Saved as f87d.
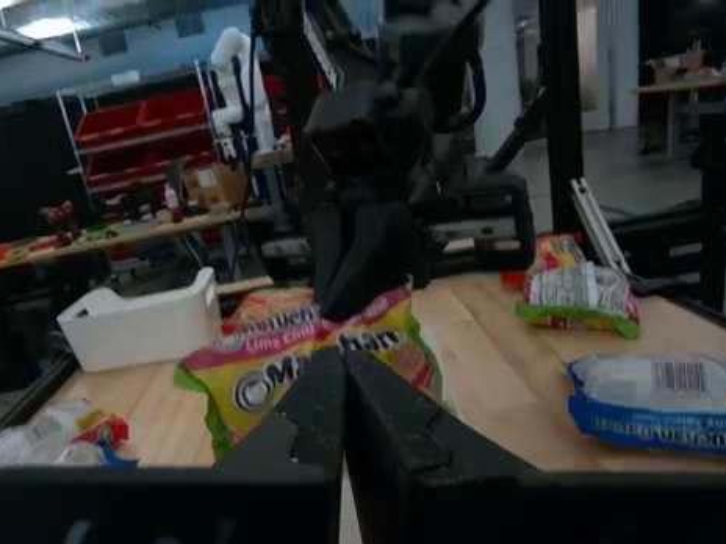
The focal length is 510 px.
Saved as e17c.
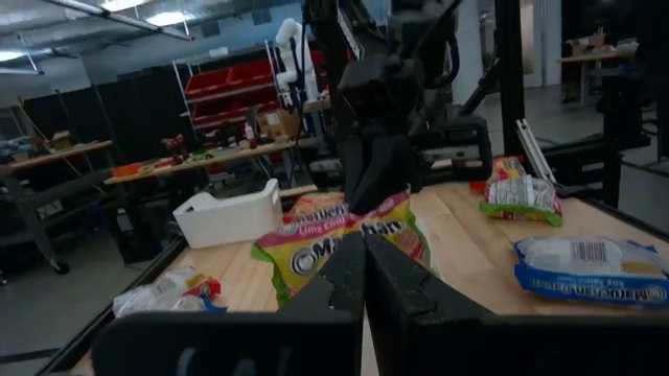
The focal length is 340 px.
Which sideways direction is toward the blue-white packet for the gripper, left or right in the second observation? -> right
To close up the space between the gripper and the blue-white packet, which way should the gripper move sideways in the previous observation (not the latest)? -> right
